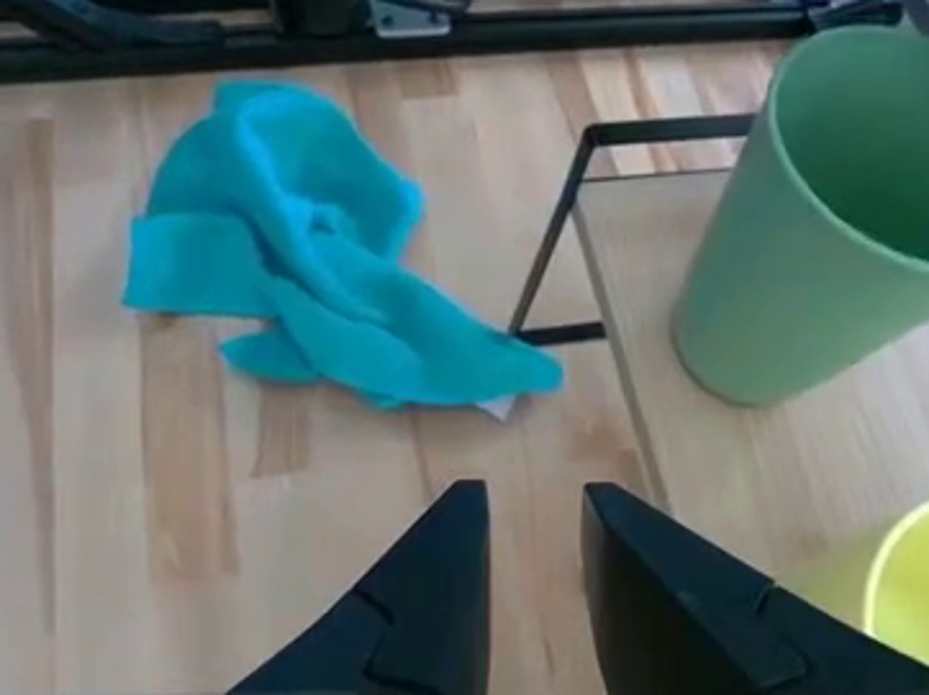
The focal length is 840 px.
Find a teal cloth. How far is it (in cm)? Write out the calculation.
Pixel: (329, 252)
Edge pixels: (160, 162), (553, 390)
Apparent span = sqrt((553 - 160)^2 + (390 - 162)^2) = 454 px
True span ≈ 26.5 cm
Distance = focal length * true span / apparent span = 840 * 26.5 / 454 = 49.0 cm
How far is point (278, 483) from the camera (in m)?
0.438
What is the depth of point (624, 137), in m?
0.339
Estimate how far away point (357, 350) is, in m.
0.442
